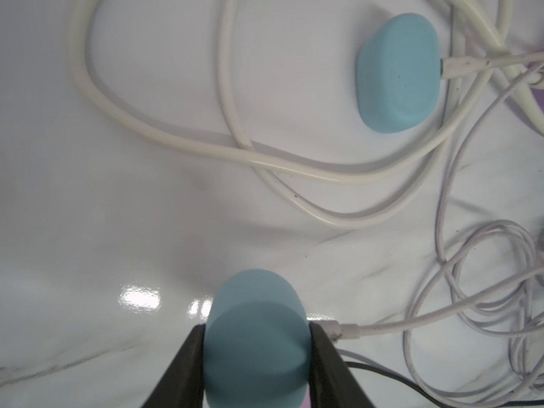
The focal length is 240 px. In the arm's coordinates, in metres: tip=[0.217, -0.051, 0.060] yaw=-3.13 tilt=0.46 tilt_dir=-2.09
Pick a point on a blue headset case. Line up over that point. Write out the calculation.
Blue headset case: at (254, 354)
Where the gripper would land: (258, 339)
Offset right in the image ≈ -0.006 m
Offset up in the image ≈ 0.008 m (measured parallel to the ground, though from here the point appears below the landing spot)
Image right, in the arm's axes = (cos(yaw), sin(yaw)) = (cos(-3.13), sin(-3.13)) = (-1.000, -0.012)
Image up, in the arm's axes = (-sin(yaw), cos(yaw)) = (0.012, -1.000)
Move = offset right × image right + offset up × image up = -0.006 × (-1.000, -0.012) + 0.008 × (0.012, -1.000) = (0.006, -0.008) m
Goal = tip + move = (0.217, -0.051) + (0.006, -0.008) = (0.223, -0.059) m
Distance to move = √(0.006² + (-0.008)²) = 0.010 m
Lined up before the move (within 0.02 m)? 0.010 < 0.02, so yes
